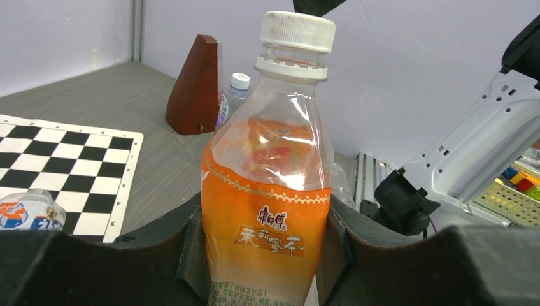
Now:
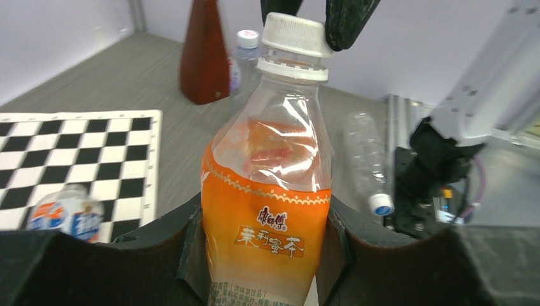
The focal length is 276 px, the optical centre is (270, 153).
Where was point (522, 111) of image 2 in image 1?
[471, 182]
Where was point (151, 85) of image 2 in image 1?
[137, 109]
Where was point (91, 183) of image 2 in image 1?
[57, 193]
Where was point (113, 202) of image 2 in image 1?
[78, 214]
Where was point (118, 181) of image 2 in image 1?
[87, 194]
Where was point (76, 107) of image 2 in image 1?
[56, 117]
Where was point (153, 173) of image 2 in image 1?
[124, 192]
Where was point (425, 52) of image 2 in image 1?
[392, 119]
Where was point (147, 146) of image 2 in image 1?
[123, 165]
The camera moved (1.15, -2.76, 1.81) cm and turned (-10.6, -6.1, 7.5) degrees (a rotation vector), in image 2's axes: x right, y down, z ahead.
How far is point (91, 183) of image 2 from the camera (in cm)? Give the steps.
Same point in image 1: (57, 193)
Lens distortion: small
Without the rotation = (57, 193) rotated by (10.6, 6.1, -7.5) degrees = (107, 164)
Disparity in y = 164 - 183 = -19 px
Pixels from centre = 164 - 153 = 11 px
Depth = (focal length * move down - pixels from centre * move ahead) / disparity = (276 * (-2.76) - 11 * 1.81) / (-19) = (-761.76 - 19.91) / (-19) = -781.67 / (-19) = 41.1 cm
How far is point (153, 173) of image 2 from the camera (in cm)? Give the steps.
Same point in image 1: (124, 192)
Lens distortion: small
Without the rotation = (124, 192) rotated by (10.6, 6.1, -7.5) degrees = (164, 156)
Disparity in y = 156 - 173 = -17 px
Pixels from centre = 156 - 153 = 3 px
Depth = (focal length * move down - pixels from centre * move ahead) / disparity = (276 * (-2.76) - 3 * 1.81) / (-17) = (-761.76 - 5.43) / (-17) = -767.19 / (-17) = 45.1 cm
